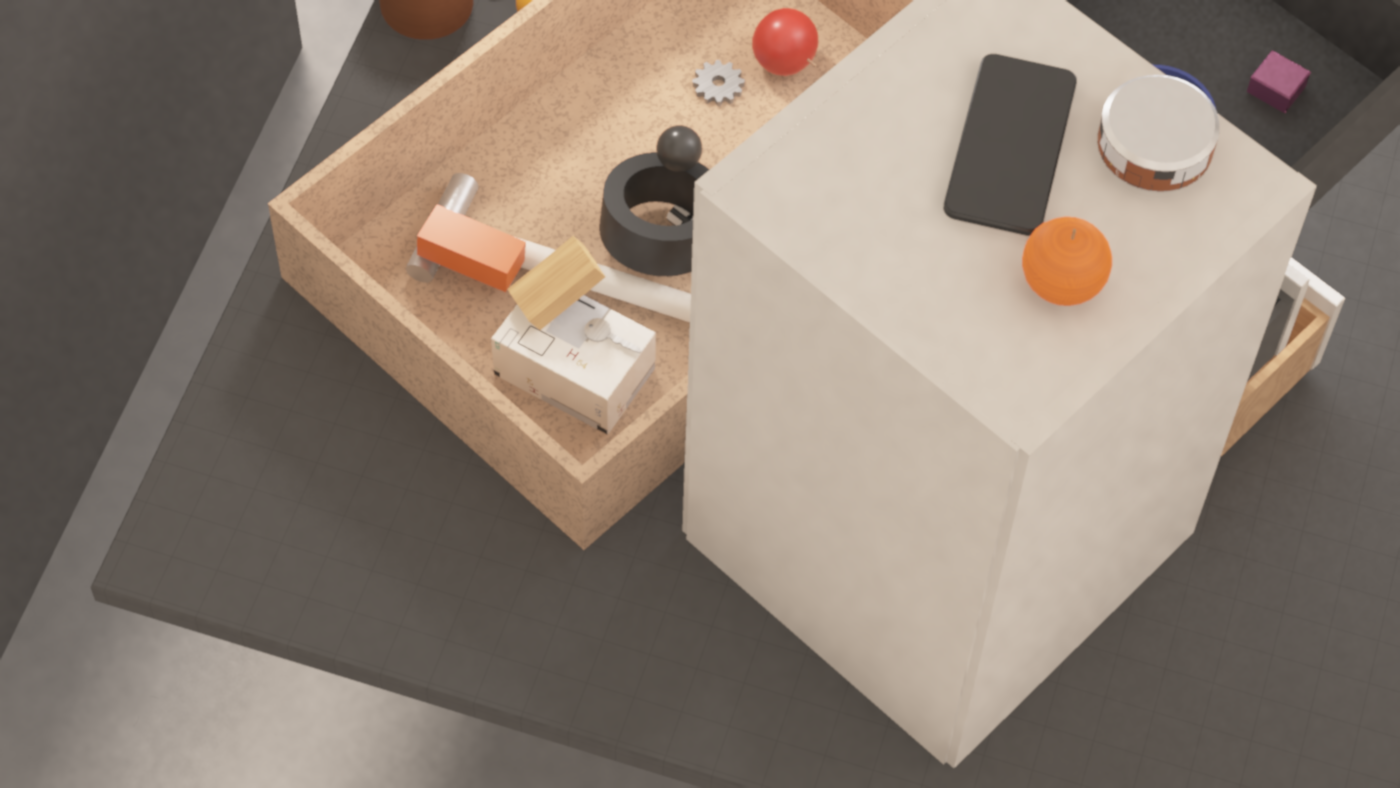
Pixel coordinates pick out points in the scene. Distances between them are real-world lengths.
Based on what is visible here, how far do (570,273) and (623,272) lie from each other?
11.2cm

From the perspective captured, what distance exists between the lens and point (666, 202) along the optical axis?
107.35 inches

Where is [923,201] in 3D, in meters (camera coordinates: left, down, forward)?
(-0.161, -0.139, 2.111)

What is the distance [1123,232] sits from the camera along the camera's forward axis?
6.893ft

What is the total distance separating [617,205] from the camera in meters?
2.652

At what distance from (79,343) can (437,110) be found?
64.9cm

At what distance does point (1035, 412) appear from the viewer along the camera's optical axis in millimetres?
2023

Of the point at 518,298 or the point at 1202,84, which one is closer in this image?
the point at 1202,84

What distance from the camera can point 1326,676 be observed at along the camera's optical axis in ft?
8.257

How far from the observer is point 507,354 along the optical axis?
260.3 centimetres

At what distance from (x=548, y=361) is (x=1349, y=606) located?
733mm

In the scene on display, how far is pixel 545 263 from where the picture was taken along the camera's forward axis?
259.5cm

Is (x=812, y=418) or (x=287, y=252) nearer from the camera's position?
(x=812, y=418)

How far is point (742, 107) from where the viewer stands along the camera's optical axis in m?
2.808

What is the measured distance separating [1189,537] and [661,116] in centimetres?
64.9

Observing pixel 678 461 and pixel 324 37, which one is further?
pixel 324 37

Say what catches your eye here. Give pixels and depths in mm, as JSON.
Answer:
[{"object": "gear", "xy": [718, 91], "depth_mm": 2808}]

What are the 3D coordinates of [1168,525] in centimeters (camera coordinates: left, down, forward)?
(-39.9, 11.2, 248.9)
